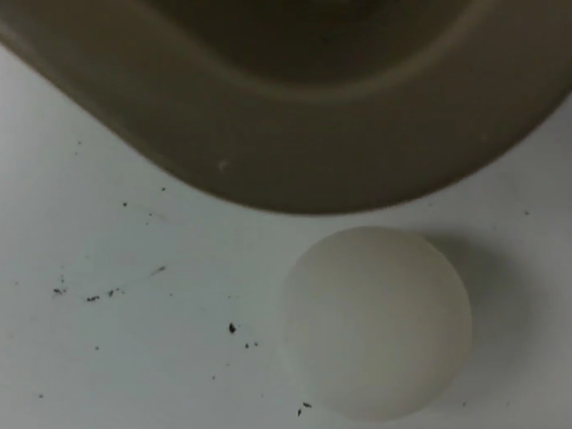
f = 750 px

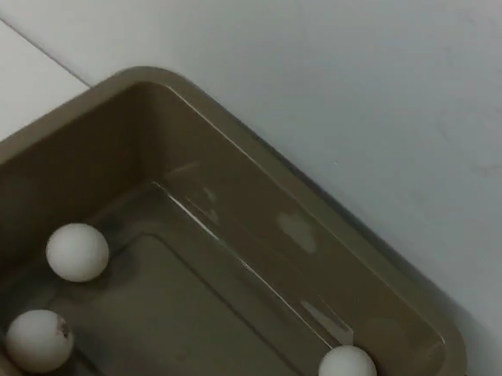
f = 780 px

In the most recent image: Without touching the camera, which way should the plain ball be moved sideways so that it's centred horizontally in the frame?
right
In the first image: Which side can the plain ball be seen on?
right
